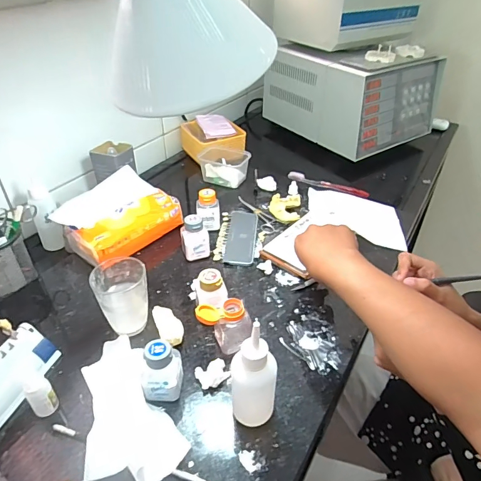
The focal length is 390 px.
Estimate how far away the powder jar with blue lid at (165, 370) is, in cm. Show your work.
Opposite edges: (161, 339), (160, 402)
True size ≈ 7.2 cm
Size in the image = √((161 − 160)² + (402 − 339)²) = 63 px
Distance = focal length × true size ÷ size in the image = 390 × 7.2 ÷ 63 = 44.6 cm
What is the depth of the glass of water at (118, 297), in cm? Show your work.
Opposite edges: (120, 257), (119, 335)
True size ≈ 10.4 cm
Size in the image = √((120 − 119)² + (335 − 257)²) = 78 px
Distance = focal length × true size ÷ size in the image = 390 × 10.4 ÷ 78 = 52.0 cm
